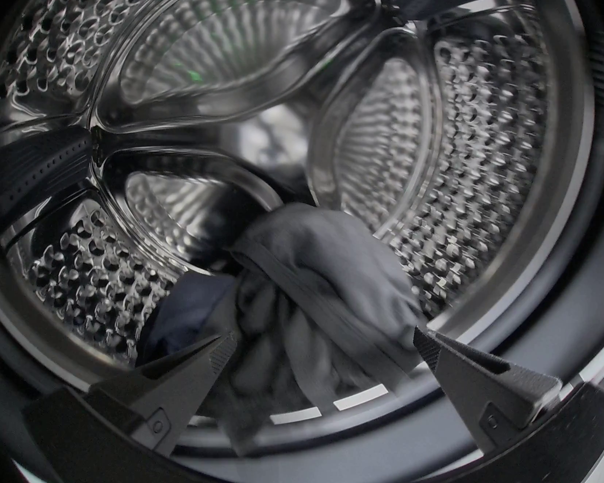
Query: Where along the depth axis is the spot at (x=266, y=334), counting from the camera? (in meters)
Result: 0.113
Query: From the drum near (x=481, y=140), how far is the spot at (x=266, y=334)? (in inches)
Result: 12.4
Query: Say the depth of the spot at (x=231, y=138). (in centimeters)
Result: 18.6
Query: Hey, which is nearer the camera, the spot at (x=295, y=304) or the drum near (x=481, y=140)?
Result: spot at (x=295, y=304)
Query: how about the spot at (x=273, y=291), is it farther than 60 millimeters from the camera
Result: Yes.
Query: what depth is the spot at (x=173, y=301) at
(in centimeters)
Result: 14.2
